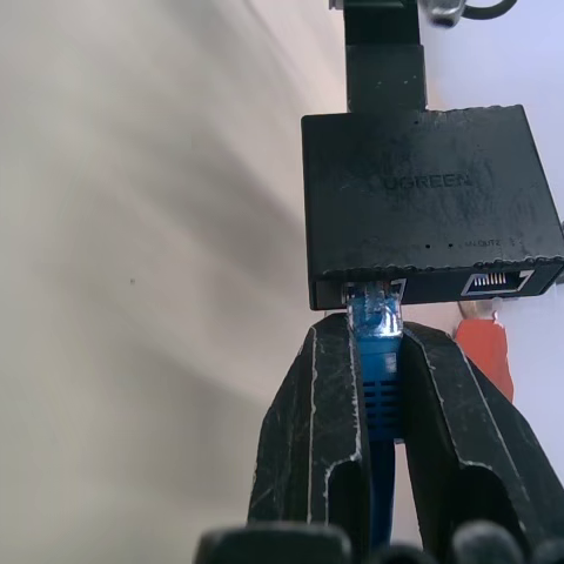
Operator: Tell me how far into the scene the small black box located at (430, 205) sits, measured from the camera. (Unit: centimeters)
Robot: 10.4 centimeters.
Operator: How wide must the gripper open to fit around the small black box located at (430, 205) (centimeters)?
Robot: 5.6 centimeters.
